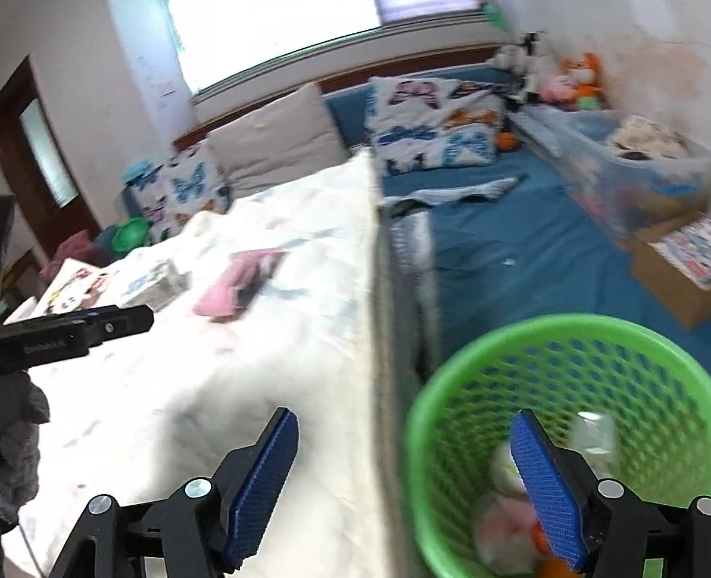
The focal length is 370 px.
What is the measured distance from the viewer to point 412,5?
5.920 ft

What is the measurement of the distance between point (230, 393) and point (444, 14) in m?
2.453

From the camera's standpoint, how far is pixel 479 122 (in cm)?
134.0

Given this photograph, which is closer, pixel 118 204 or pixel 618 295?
pixel 618 295

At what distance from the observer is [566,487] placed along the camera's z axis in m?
0.066

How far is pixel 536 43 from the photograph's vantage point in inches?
42.80

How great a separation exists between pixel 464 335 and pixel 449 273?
19.8 centimetres

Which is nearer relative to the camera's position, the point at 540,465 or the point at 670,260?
the point at 540,465

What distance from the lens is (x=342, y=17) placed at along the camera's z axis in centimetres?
189.4

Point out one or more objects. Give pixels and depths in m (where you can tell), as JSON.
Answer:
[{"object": "cardboard box", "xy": [699, 269], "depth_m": 0.480}, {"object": "basket", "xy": [572, 345], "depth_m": 0.296}, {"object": "blue mattress", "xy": [520, 269], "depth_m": 0.761}, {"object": "clear bin", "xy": [638, 173]}, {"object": "beige pillow", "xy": [283, 142], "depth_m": 1.530}]

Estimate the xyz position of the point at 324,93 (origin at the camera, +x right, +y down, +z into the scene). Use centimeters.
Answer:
(-19.2, -105.0, 177.4)

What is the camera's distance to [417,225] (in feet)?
3.378

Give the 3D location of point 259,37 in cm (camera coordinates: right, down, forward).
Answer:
(-69.4, -168.0, 198.4)

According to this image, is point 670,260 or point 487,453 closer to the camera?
point 487,453

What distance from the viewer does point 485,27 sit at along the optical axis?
68.63 inches

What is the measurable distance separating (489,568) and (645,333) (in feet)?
0.904

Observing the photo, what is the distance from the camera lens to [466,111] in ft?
4.424

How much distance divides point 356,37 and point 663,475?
244.8 centimetres
